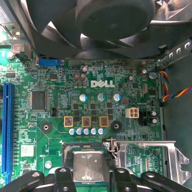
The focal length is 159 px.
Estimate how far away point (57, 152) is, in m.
0.165
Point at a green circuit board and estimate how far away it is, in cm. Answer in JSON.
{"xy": [50, 115], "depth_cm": 16.8}
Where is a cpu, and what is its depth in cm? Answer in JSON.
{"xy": [87, 166], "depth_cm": 13.9}
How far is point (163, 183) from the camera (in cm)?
9.3
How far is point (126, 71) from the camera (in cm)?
17.7
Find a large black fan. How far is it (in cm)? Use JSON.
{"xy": [110, 24], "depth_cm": 7.7}
